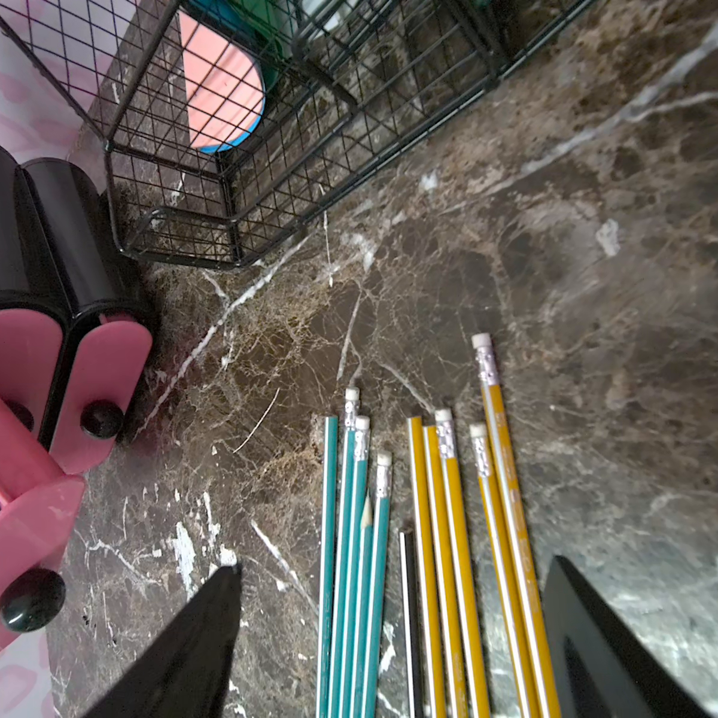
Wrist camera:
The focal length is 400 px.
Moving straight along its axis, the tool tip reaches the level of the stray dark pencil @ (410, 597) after 0.060 meters.
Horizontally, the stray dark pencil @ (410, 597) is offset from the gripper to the right.
